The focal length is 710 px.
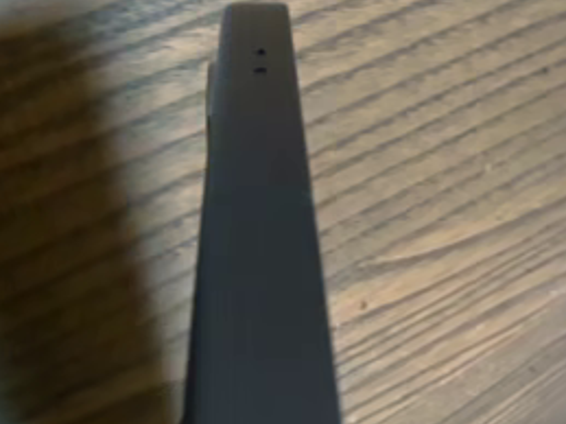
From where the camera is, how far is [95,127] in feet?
0.396

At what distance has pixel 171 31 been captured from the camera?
0.123m

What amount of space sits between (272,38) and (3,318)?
6.7 centimetres

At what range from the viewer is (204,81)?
131 mm

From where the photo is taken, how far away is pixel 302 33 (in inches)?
5.58

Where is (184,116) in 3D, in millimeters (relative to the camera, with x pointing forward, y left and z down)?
(131, 18, -18)

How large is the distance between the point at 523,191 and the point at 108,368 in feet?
0.447

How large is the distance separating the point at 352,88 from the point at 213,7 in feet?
0.135

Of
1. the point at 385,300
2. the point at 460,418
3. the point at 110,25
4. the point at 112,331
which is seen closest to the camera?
the point at 110,25

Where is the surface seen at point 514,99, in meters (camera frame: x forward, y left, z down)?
(0.196, -0.064, -0.031)

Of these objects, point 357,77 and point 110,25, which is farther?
point 357,77

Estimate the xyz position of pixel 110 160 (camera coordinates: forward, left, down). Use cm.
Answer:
(12.5, 3.1, -0.9)

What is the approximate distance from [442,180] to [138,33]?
0.098m

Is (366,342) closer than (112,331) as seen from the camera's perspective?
No

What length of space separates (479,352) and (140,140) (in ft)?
0.496

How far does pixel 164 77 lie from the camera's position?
0.413 feet

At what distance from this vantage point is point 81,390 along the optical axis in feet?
0.453

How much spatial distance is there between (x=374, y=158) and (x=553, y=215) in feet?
0.307

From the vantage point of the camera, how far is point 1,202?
0.115m

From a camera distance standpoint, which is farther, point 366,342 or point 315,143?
point 366,342

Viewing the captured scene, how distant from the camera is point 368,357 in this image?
0.195 m

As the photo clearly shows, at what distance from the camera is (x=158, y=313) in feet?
0.471

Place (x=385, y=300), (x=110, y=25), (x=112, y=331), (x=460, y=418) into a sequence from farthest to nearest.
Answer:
(x=460, y=418) → (x=385, y=300) → (x=112, y=331) → (x=110, y=25)
